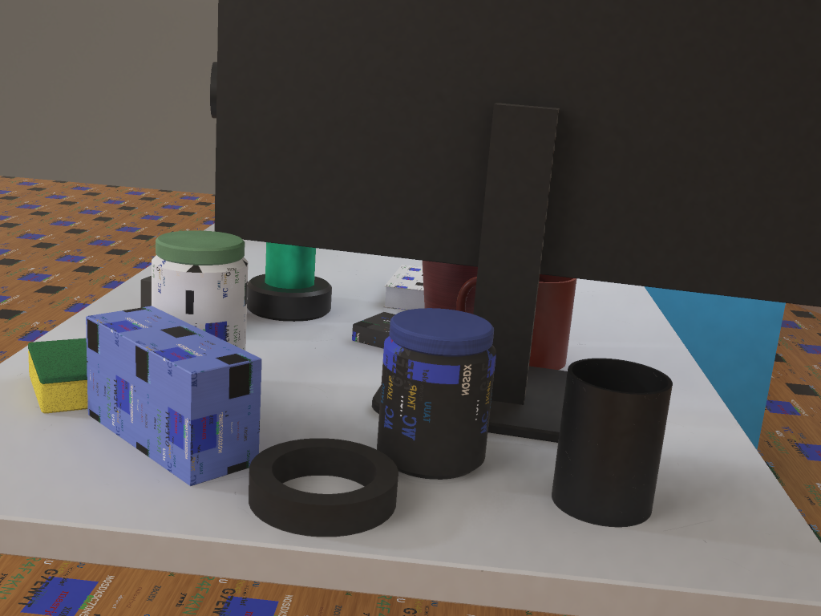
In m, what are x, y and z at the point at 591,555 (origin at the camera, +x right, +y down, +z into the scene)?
(0.123, 0.168, 0.627)

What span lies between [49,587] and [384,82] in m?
1.182

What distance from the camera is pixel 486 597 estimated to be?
0.608 meters

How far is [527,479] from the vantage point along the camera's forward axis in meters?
0.732

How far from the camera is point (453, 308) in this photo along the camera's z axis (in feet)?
3.478

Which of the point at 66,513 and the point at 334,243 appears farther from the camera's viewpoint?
the point at 334,243

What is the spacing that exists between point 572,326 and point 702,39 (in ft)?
1.500

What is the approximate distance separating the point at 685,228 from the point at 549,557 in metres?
0.341

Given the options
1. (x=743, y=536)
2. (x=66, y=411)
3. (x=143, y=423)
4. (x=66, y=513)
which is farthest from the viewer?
(x=66, y=411)

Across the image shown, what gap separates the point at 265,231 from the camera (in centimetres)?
89.1

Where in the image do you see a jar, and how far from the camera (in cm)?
(436, 392), 69.3 cm

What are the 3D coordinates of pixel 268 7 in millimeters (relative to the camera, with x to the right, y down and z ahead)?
(-128, -272, 835)

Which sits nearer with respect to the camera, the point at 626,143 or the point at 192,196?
the point at 626,143

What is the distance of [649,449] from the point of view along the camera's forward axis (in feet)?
2.154

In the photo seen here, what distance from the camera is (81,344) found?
85.8cm

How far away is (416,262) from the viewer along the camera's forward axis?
142.8cm

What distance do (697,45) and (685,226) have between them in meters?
0.154

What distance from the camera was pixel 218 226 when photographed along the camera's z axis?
89.9 cm
